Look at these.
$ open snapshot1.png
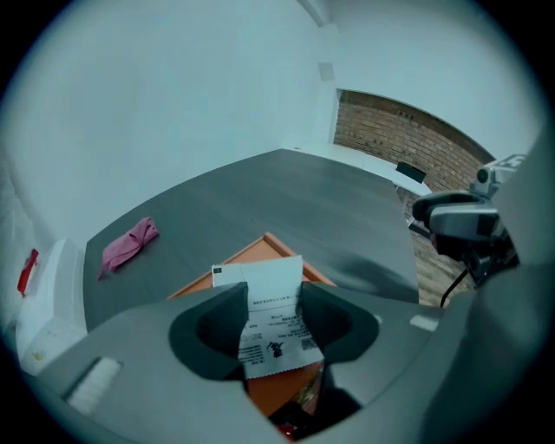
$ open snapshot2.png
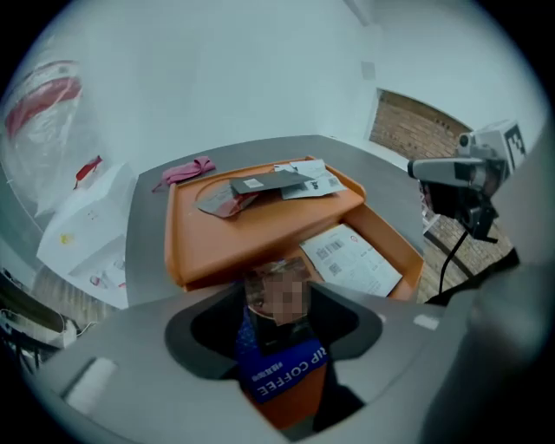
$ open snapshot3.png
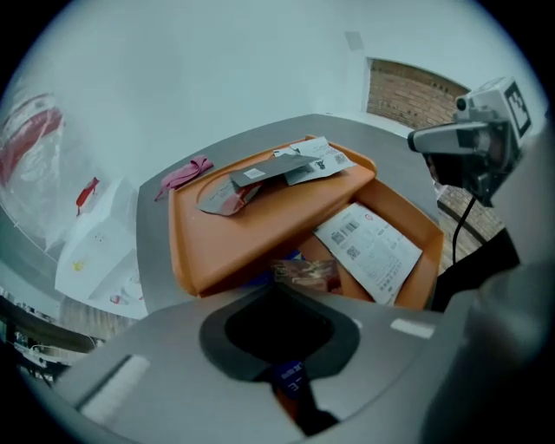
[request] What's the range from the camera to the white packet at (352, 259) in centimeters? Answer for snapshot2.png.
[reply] 15.6 cm
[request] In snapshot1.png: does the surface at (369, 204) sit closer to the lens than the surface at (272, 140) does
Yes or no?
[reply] yes
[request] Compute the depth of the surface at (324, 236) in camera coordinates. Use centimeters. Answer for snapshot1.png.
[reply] 28.1 cm
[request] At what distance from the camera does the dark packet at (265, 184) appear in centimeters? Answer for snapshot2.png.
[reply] 14.7 cm
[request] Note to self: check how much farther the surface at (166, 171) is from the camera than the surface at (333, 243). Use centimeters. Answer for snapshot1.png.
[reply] 10.8 cm
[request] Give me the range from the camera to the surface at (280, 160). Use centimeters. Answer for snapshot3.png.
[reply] 15.7 cm
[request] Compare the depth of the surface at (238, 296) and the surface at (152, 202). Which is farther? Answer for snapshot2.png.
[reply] the surface at (152, 202)
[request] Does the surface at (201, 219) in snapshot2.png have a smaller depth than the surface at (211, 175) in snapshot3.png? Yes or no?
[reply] yes
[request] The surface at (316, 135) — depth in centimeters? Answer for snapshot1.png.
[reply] 112.7 cm
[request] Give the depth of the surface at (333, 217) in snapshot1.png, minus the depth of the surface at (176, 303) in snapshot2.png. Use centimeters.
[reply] 28.0 cm
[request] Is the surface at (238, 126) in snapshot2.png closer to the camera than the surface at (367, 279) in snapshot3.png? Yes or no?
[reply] no
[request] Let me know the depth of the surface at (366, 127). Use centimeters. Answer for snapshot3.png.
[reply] 54.6 cm
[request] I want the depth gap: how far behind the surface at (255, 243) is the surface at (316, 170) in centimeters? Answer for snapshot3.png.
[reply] 4.1 cm
